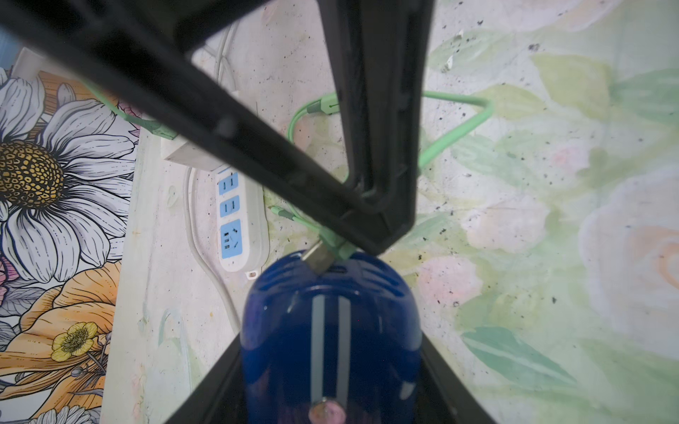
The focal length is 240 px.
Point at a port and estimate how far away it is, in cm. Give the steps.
Position in the image: (230, 230)
Edge pixels: (230, 222), (232, 256)
Span in the image = sqrt((232 - 230)^2 + (256 - 222)^2) = 34 px
Actual span: about 3.5 cm
Distance = focal length * actual span / span in the image = 240 * 3.5 / 34 = 24.7 cm
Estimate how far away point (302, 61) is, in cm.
27.1
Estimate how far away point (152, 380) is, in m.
0.370
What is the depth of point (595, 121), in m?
0.137
